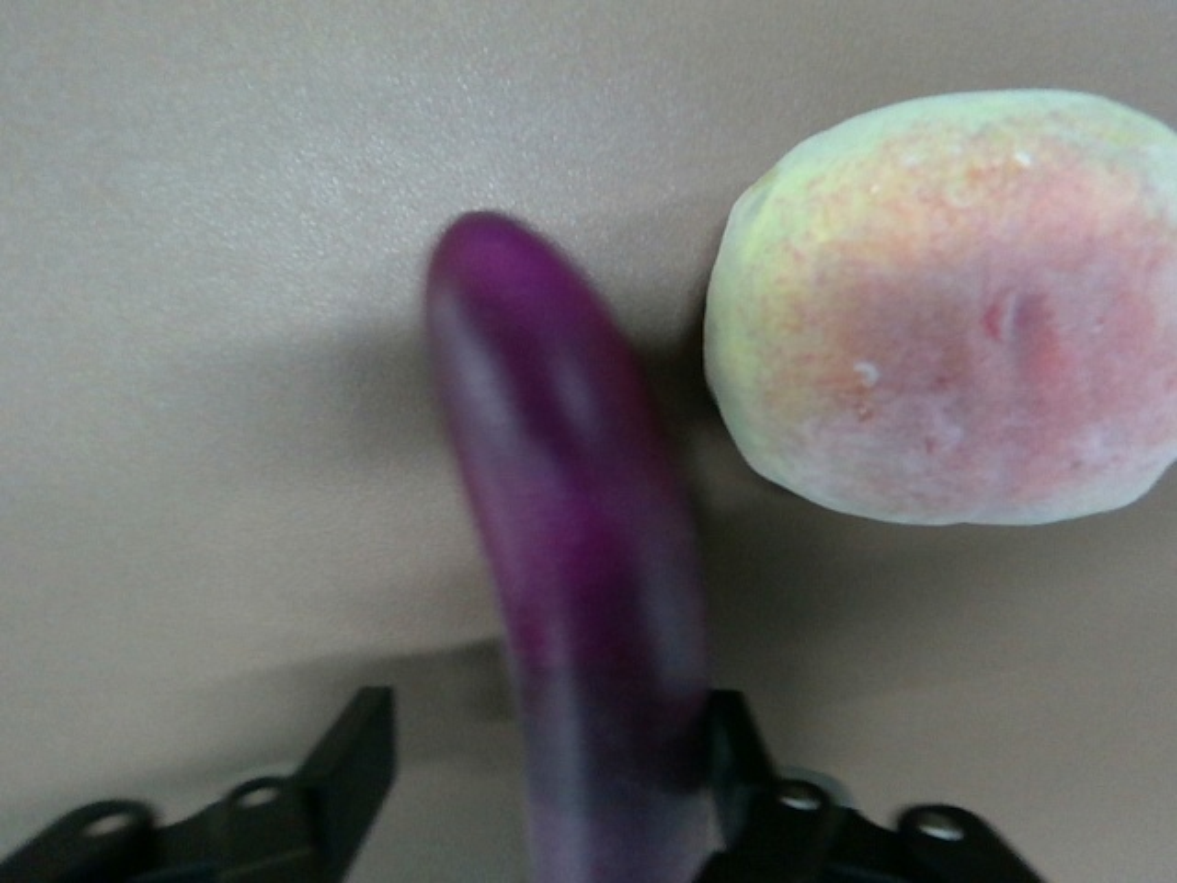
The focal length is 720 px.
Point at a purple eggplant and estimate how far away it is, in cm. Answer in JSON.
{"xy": [572, 609], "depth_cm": 12.0}
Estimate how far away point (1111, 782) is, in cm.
18.6
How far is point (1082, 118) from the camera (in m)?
0.11
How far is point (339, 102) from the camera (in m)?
0.13
